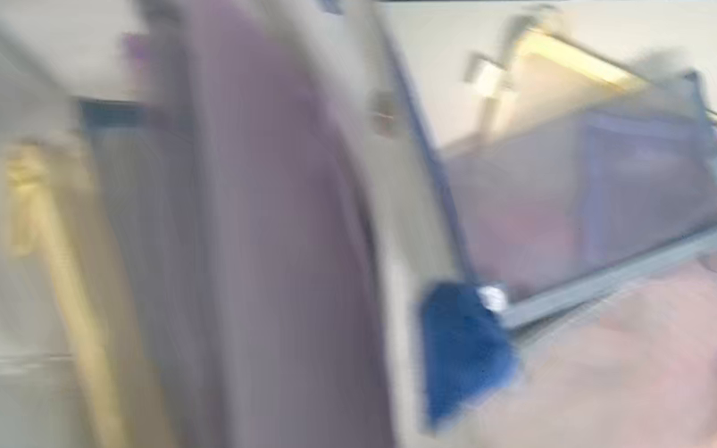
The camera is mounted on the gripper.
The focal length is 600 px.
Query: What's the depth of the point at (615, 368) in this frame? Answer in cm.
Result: 36.7 cm from the camera.
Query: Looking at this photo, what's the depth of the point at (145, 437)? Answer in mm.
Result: 287 mm, roughly.
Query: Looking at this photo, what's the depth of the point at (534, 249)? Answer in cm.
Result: I'd say 38.9 cm.
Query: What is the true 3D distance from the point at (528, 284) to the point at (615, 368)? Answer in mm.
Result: I get 79 mm.
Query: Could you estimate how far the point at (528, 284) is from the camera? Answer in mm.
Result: The point at (528, 284) sits about 380 mm away.
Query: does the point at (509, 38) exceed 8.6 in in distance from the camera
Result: Yes
